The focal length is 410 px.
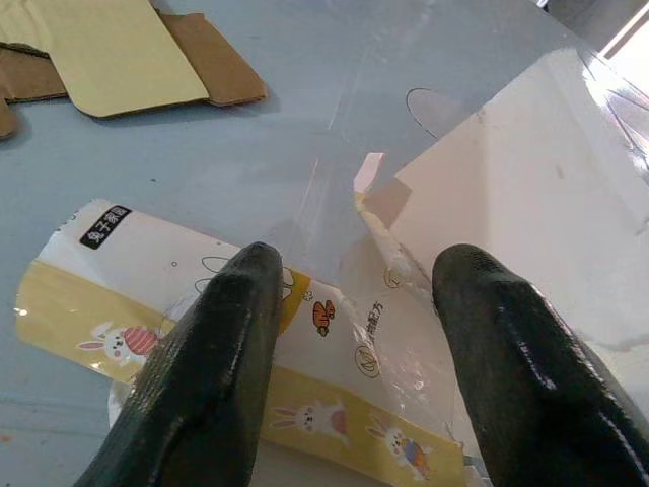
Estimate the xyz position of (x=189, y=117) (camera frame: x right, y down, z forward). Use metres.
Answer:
(-0.047, -0.042, 0.142)

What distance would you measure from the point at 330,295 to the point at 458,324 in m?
0.039

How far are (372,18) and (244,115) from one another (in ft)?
0.518

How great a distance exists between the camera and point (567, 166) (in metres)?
0.126

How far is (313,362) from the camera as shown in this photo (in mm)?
103

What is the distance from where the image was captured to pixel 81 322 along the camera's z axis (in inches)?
3.52

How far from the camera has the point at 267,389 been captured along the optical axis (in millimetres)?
94

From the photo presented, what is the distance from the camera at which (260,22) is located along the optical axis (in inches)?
7.97

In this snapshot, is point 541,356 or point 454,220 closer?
point 541,356

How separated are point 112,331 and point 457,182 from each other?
0.348ft

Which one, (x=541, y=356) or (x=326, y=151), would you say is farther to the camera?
(x=326, y=151)

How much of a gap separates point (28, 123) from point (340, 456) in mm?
121

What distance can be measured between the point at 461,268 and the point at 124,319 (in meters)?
0.076

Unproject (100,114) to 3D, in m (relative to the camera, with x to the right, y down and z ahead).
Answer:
(-0.067, -0.037, 0.123)

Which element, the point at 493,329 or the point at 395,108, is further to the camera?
the point at 395,108

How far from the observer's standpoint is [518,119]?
0.420ft

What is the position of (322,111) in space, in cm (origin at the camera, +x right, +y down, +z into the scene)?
(-0.1, -5.4, 17.6)

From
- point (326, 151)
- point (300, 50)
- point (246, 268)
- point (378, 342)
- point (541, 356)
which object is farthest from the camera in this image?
point (300, 50)

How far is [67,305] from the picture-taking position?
3.55 inches

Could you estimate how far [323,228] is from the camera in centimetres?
13.1

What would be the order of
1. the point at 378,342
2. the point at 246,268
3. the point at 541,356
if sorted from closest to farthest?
the point at 541,356, the point at 246,268, the point at 378,342

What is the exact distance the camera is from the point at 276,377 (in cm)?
9.8

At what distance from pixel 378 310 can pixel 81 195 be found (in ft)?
0.282
